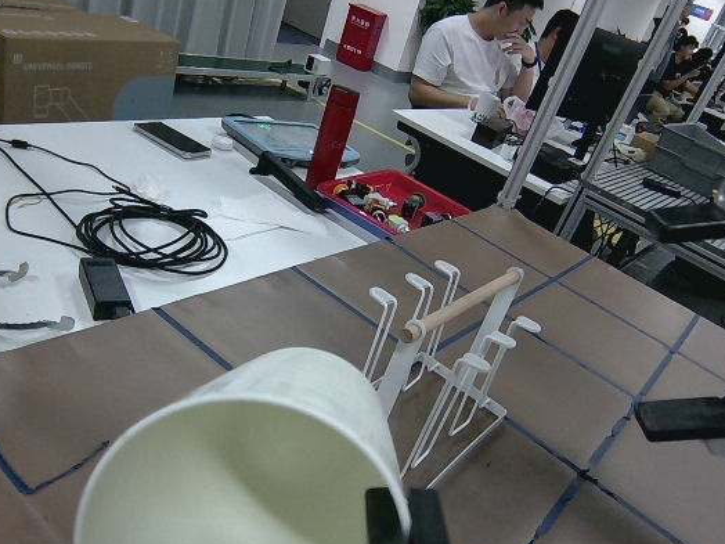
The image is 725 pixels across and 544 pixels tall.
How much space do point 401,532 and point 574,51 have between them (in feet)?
4.323

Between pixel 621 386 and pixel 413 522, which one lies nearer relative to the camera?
pixel 413 522

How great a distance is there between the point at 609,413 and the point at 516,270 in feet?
0.949

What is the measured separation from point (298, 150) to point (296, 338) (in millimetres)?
806

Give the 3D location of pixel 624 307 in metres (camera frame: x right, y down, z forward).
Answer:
(0.489, 0.067, 1.197)

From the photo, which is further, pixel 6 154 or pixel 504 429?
pixel 6 154

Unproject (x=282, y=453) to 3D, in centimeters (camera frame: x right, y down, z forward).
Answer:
(-2.8, 6.3, 22.2)

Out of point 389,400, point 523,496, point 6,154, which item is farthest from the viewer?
point 6,154

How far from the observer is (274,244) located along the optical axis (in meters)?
1.147

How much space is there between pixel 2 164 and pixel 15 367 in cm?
62.2

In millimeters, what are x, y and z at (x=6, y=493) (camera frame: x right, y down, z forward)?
(-276, 171, 489)

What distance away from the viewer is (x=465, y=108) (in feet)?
8.897

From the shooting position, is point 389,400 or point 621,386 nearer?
point 389,400

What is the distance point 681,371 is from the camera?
1.042 meters

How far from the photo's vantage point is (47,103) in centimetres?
275.2

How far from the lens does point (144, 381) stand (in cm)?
64.2

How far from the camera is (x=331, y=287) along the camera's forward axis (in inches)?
36.31

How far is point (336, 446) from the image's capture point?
8.56 inches

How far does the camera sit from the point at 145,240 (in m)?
1.014

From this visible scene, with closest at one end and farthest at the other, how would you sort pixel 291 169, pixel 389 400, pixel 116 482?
pixel 116 482, pixel 389 400, pixel 291 169

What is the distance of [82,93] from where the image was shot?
9.420ft

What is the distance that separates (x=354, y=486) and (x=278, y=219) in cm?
104.9

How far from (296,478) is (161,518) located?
0.052 meters
